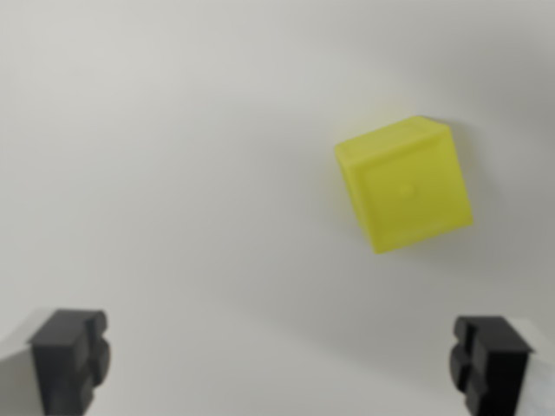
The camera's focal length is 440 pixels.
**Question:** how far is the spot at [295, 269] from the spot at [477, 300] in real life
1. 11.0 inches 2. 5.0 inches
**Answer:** 2

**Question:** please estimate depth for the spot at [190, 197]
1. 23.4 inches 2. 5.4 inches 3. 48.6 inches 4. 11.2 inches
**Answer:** 4

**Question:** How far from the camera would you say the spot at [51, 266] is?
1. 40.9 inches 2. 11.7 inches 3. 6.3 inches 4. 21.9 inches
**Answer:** 2

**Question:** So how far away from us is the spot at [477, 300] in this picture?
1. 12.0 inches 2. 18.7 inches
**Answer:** 1

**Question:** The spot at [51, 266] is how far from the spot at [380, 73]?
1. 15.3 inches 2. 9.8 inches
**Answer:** 2

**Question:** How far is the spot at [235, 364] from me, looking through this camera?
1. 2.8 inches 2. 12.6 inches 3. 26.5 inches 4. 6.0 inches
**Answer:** 2

